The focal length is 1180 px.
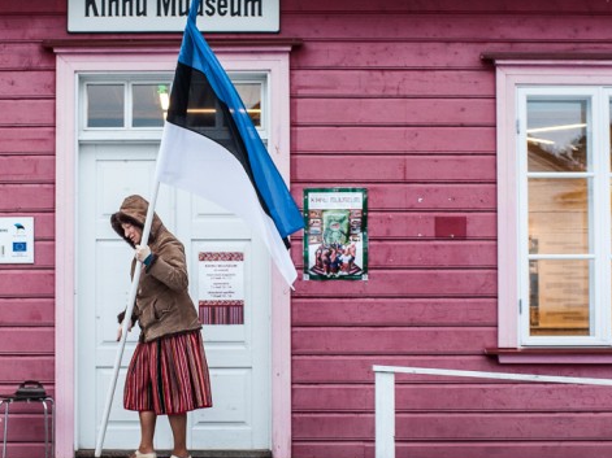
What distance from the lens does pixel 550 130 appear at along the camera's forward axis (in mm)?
8128

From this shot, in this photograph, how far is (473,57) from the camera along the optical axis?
318 inches

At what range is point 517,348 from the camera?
7.89 metres

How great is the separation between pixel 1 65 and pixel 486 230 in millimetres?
3452

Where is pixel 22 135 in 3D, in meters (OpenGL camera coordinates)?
(-1.90, 0.63, -7.93)

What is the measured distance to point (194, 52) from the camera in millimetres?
6882

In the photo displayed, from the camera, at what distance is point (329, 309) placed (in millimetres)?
7912

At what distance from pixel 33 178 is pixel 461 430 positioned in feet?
10.9

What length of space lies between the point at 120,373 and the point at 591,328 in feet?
10.5

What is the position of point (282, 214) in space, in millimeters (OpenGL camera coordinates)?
(-136, 81, -6834)

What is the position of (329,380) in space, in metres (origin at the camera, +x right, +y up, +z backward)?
(0.16, -1.02, -7.88)

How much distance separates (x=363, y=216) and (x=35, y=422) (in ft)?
8.47

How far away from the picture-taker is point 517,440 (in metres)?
7.92

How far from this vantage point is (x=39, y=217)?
7.90 meters

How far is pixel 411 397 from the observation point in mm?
7917

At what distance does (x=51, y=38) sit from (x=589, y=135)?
3.70 m

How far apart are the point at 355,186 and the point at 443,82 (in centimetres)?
93

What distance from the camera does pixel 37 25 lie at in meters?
8.00
